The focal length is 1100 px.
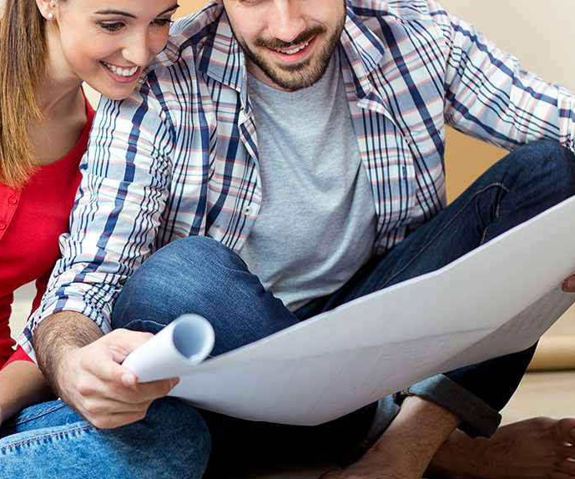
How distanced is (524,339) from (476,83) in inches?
12.7

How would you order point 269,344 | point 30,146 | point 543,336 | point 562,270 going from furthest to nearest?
point 543,336 → point 30,146 → point 562,270 → point 269,344

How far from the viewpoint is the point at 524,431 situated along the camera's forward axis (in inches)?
50.6

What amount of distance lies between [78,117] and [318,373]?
508 millimetres

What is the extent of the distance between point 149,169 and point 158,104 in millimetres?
76

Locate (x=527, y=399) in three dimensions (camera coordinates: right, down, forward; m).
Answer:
(0.38, 0.25, 1.76)

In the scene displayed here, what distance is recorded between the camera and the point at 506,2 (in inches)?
123

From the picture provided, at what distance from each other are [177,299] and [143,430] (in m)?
0.13

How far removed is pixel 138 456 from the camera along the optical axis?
3.42 ft

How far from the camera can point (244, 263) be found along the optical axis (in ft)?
3.81

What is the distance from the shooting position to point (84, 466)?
104cm

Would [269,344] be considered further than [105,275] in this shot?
No

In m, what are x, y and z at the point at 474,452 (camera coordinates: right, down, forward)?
(0.22, 0.25, 1.30)

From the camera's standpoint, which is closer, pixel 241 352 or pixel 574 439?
pixel 241 352

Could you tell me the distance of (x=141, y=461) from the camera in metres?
1.04

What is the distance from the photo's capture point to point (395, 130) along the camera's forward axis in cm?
128

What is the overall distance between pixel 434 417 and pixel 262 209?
30cm

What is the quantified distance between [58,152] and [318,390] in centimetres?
45

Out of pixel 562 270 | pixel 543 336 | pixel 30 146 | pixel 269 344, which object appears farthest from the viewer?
pixel 543 336

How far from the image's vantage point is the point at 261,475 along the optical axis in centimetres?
141

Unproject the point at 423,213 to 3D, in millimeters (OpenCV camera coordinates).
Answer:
(161, -31, 1312)

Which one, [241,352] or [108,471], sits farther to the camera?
[108,471]

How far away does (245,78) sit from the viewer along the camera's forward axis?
4.05 ft
